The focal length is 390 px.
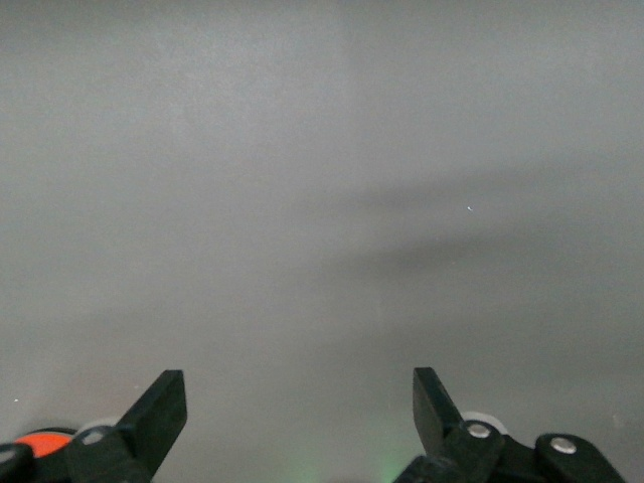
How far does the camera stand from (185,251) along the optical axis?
522 mm

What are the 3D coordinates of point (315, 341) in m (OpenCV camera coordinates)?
(-0.014, 0.139, 0.568)

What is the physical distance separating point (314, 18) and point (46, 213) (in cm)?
41.6

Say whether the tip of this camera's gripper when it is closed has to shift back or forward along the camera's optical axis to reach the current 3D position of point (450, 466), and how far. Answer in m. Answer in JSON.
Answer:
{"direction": "back", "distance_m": 0.079}

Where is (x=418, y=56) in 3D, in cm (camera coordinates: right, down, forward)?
(10.9, -22.1, 45.3)

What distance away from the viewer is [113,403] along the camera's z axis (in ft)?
1.952

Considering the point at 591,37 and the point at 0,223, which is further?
the point at 0,223

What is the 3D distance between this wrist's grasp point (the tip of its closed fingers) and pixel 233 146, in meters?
0.380

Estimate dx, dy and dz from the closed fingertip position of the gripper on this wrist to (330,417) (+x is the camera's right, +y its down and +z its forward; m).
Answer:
(0.019, 0.207, 0.446)

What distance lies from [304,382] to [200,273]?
227mm

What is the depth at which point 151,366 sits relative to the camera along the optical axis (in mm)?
577

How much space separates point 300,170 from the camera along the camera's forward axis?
0.491 metres

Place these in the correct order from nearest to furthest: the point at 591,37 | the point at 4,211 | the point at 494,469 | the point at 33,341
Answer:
the point at 494,469
the point at 591,37
the point at 4,211
the point at 33,341

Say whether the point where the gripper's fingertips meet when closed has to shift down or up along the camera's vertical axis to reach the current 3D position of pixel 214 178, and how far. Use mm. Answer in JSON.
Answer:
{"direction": "up", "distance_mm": 147}

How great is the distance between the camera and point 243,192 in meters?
0.499

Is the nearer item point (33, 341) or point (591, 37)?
point (591, 37)

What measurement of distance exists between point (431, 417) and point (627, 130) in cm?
53.6

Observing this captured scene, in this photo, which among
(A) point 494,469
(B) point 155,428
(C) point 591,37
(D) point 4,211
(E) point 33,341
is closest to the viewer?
(A) point 494,469

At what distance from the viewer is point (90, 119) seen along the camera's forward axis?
0.467 metres

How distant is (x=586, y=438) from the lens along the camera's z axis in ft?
2.073

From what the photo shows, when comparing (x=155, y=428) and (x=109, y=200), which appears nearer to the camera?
(x=155, y=428)

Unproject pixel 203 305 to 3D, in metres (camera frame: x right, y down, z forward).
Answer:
(-0.170, 0.084, 0.547)

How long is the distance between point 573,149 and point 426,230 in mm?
209

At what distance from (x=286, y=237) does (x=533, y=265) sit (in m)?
0.343

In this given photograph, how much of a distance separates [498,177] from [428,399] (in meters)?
0.440

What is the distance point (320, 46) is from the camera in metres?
0.448

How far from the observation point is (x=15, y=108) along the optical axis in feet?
1.516
